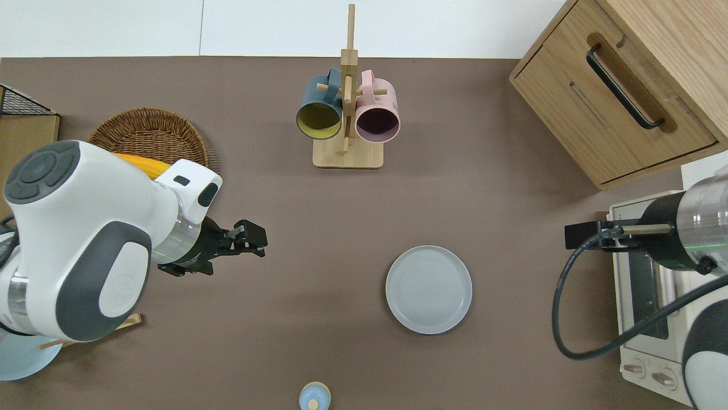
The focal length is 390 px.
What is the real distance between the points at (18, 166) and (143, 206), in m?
0.10
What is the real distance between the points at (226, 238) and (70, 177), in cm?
23.9
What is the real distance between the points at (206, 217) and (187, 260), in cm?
5.9
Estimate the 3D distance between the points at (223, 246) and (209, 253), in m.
0.04
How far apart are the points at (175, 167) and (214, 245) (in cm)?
11.2
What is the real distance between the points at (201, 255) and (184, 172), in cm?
10.9
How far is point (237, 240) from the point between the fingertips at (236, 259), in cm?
7.4
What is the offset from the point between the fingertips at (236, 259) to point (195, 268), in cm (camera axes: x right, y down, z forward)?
-4.0, 0.4, -6.3
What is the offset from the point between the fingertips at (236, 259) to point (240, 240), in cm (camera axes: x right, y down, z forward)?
2.6, -3.8, -6.0
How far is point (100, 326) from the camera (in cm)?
34.8
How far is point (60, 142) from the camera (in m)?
0.34
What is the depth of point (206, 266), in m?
0.64
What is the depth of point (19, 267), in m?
0.32
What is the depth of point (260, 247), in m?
0.61
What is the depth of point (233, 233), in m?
0.55
